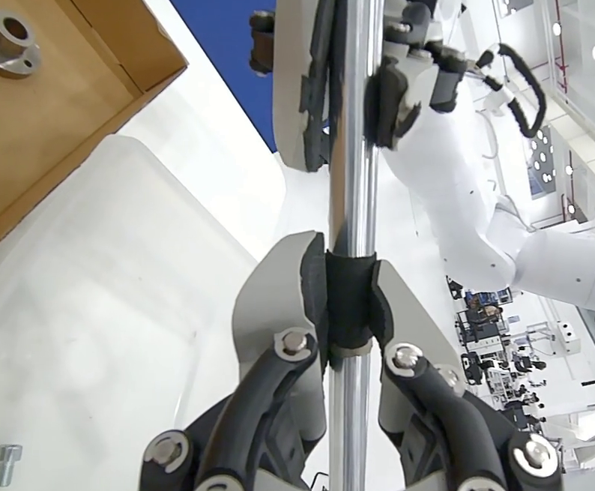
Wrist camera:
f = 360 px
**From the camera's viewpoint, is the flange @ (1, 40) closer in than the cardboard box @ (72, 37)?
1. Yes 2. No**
1.

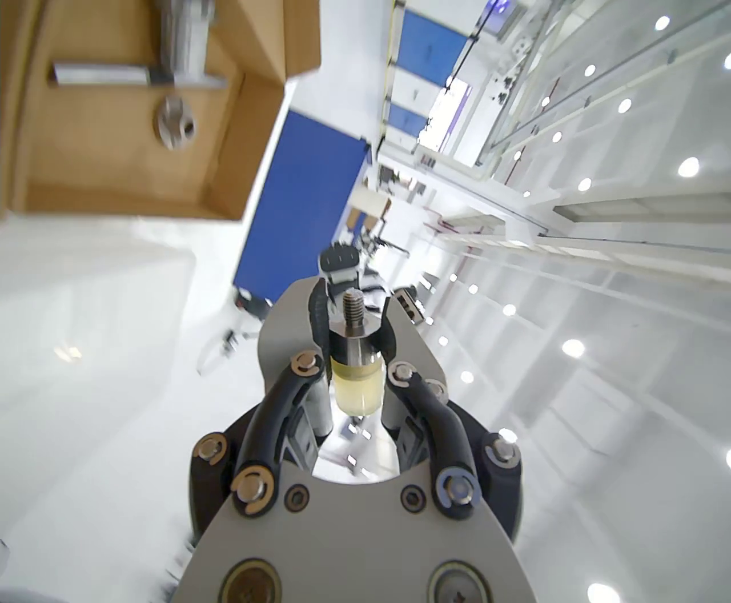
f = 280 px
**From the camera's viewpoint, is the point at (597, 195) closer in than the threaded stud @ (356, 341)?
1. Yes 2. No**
2.

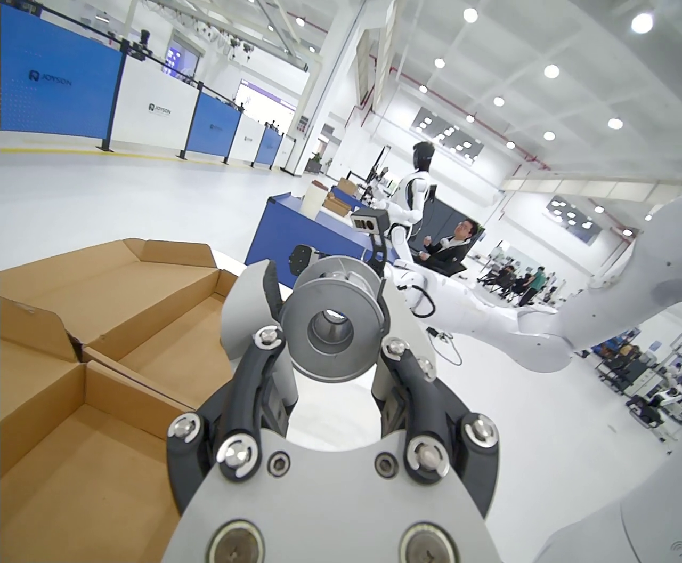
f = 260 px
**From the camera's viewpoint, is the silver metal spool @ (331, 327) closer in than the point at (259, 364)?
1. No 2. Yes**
1.

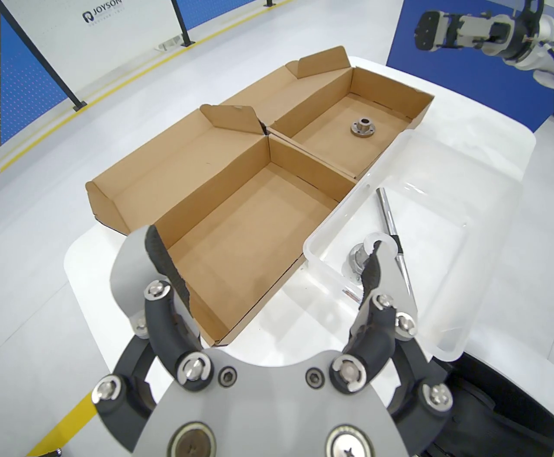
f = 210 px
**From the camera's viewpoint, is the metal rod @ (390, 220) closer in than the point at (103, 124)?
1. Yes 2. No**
1.

